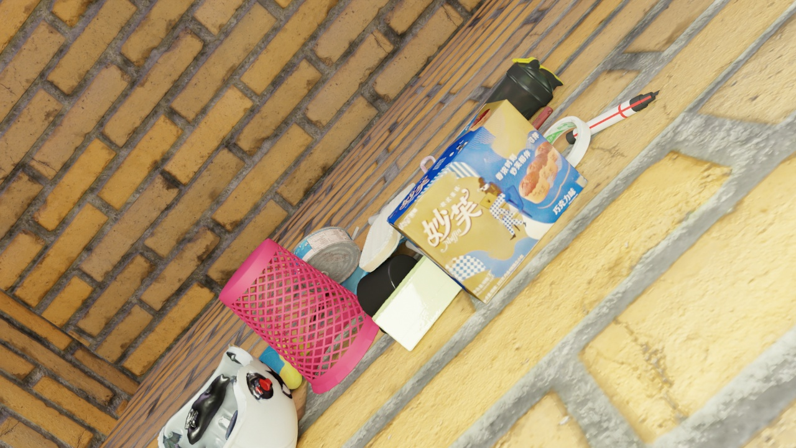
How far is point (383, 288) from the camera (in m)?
0.848
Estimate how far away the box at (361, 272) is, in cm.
116.4
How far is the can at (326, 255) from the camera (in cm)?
107.0
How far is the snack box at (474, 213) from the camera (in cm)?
72.1
